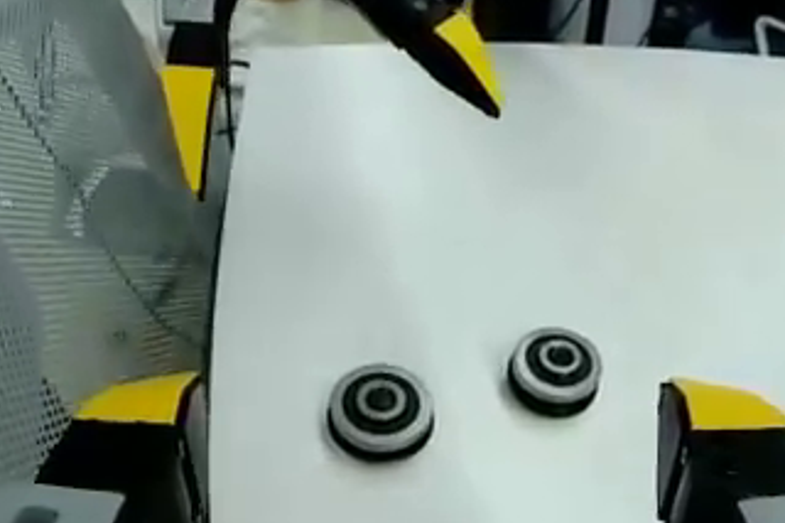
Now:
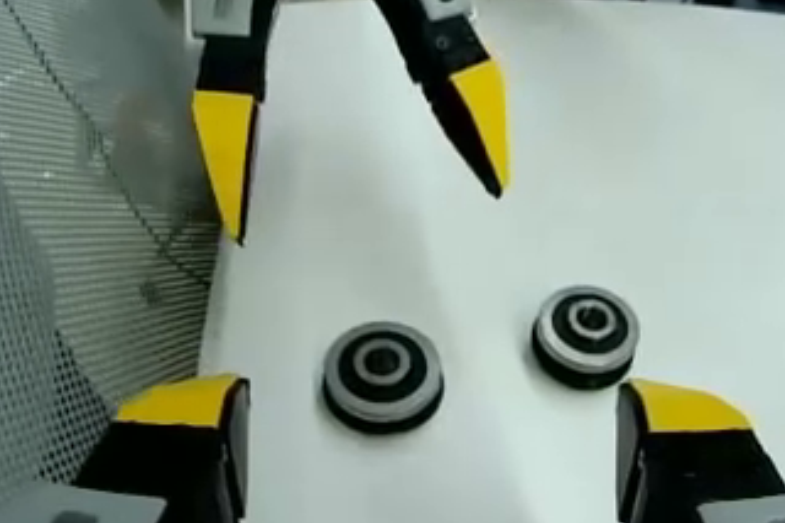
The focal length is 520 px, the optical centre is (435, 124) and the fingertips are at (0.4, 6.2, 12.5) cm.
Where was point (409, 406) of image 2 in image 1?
[405, 437]
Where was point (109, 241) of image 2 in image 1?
[96, 289]
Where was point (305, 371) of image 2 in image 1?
[307, 407]
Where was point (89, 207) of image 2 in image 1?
[77, 259]
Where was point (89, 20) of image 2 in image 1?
[75, 81]
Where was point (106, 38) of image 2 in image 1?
[91, 99]
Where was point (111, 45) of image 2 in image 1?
[95, 106]
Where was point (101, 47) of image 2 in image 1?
[86, 108]
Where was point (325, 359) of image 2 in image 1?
[329, 398]
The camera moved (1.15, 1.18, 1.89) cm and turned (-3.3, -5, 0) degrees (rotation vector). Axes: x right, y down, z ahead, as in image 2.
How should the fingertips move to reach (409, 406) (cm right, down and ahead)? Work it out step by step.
Match in image 1: (405, 437)
Lens distortion: too large to triangulate
Estimated depth ≈ 15.6 cm
Right of the camera ≈ -0.9 cm
Down from the camera ≈ 9.4 cm
Offset = (right, down, depth) − fingertips = (-0.9, 9.4, 15.6) − (0.4, 6.2, 12.5) = (-1.3, 3.2, 3.1) cm
Is that point where the fingertips would close? no
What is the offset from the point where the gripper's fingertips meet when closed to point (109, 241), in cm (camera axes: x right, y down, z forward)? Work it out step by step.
Match in image 1: (96, 289)
Lens distortion: too large to triangulate
Estimated depth ≈ 19.4 cm
Right of the camera ≈ -14.5 cm
Down from the camera ≈ 5.2 cm
Offset = (right, down, depth) − fingertips = (-14.5, 5.2, 19.4) − (0.4, 6.2, 12.5) = (-14.9, -1.0, 6.9) cm
Is that point where the fingertips would close? no
